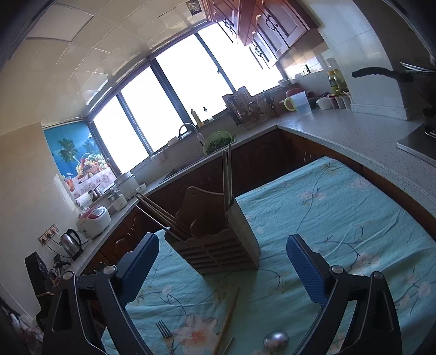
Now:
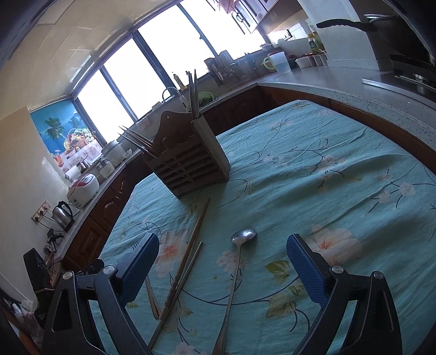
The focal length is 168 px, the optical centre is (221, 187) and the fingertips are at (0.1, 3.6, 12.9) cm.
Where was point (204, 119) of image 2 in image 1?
[236, 205]
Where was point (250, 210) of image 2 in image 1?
[283, 313]
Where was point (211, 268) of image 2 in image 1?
out of view
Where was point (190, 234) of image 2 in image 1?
[220, 326]
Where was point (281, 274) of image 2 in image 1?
out of view
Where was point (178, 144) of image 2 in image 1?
[208, 235]
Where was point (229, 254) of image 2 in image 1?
[260, 353]
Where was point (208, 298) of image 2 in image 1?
out of view
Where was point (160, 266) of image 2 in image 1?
[188, 349]
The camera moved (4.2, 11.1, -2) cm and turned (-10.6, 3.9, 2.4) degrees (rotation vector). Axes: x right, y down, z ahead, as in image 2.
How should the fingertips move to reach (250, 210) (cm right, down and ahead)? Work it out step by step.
Match in image 1: (283, 313)
Lens distortion: too large to triangulate
Depth by eye ≈ 24.2 cm
Right of the camera ≈ 4.3 cm
Down from the camera ≈ 3.4 cm
Offset = (right, down, depth) - fingertips = (4.3, 3.4, 24.2) - (0.1, 3.6, 12.9) = (4.2, -0.2, 11.3) cm
Between the fingers? no
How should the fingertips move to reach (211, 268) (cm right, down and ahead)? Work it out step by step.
Match in image 1: out of view, so can't triangulate
Depth by eye ≈ 20.0 cm
Right of the camera ≈ -1.3 cm
Down from the camera ≈ 10.5 cm
Offset = (right, down, depth) - fingertips = (-1.3, 10.5, 20.0) - (0.1, 3.6, 12.9) = (-1.4, 6.9, 7.1) cm
Between the fingers? no
